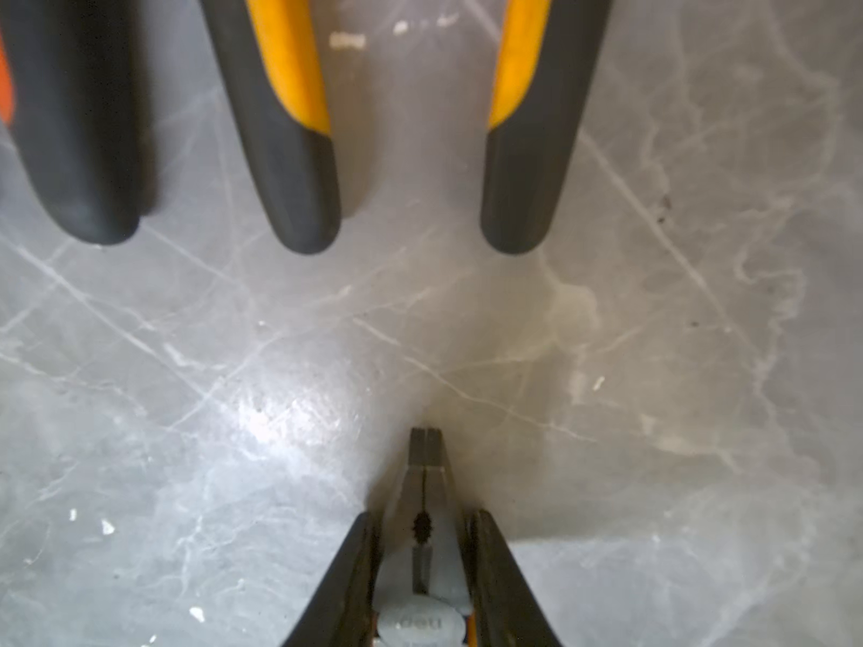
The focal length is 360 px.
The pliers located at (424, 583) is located 1.5 centimeters from the end effector's fingertips.
